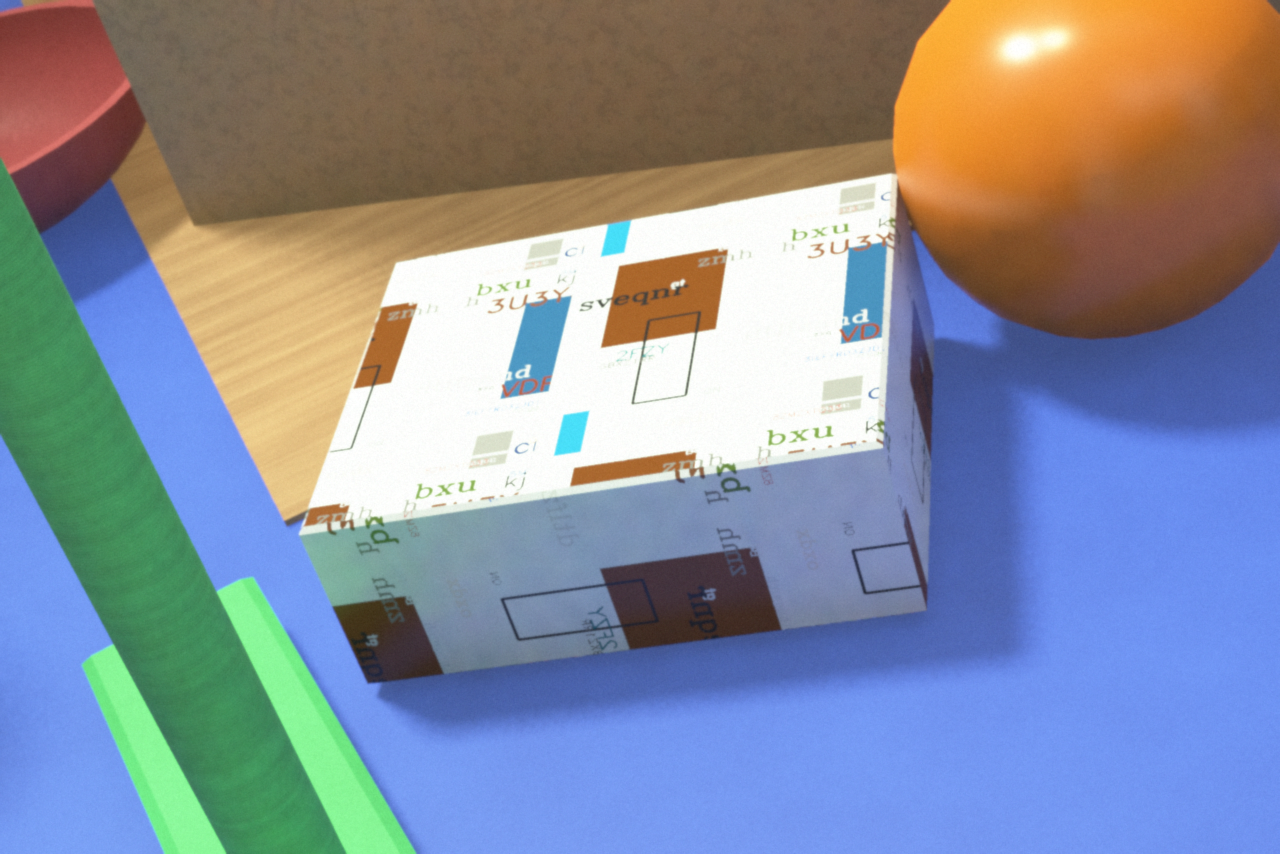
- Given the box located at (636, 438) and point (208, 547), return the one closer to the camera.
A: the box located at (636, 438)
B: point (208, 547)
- A
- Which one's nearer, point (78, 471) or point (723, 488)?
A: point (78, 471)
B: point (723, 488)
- A
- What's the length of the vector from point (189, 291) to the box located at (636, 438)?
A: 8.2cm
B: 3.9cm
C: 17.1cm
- C
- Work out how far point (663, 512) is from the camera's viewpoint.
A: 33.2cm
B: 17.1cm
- A
